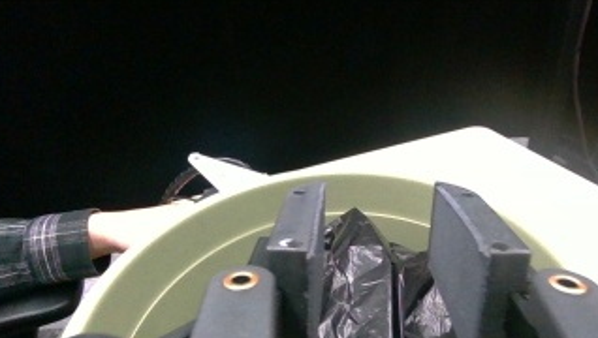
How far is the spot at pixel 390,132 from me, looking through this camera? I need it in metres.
approximately 1.424 metres
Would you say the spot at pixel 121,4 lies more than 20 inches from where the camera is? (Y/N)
Y
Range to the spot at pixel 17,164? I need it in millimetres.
approximately 1169 millimetres
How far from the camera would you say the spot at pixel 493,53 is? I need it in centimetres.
approximately 139.5 centimetres
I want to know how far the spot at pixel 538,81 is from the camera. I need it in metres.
approximately 1.491 metres
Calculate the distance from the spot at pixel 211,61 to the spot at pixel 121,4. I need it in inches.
approximately 9.6 inches
